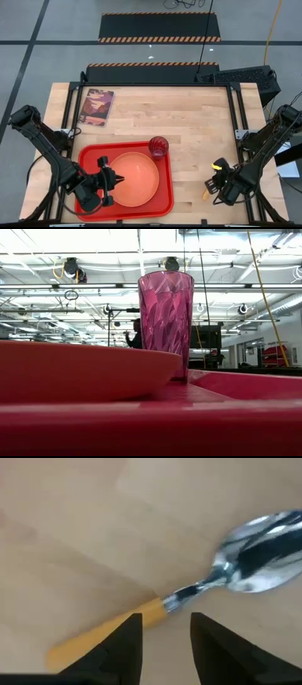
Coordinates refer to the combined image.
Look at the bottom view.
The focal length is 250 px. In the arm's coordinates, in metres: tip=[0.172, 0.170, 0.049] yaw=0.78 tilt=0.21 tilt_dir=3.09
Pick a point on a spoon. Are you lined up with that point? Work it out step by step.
Spoon: pixel (256, 567)
Where the gripper would land: (169, 596)
Offset right in the image ≈ 0.049 m
Offset up in the image ≈ 0.019 m
Image right, in the arm's axes = (cos(yaw), sin(yaw)) = (cos(0.78), sin(0.78)) = (0.711, 0.703)
Image up, in the arm's axes = (-sin(yaw), cos(yaw)) = (-0.703, 0.711)
Move = offset right * image right + offset up * image up = 0.049 * (0.711, 0.703) + 0.019 * (-0.703, 0.711) = (0.021, 0.048) m
Goal = tip + move = (0.172, 0.170) + (0.021, 0.048) = (0.193, 0.218) m
Length of the move = sqrt(0.021^2 + 0.048^2) = 0.052 m
Lined up (within 0.02 m)? 0.052 >= 0.02, so no
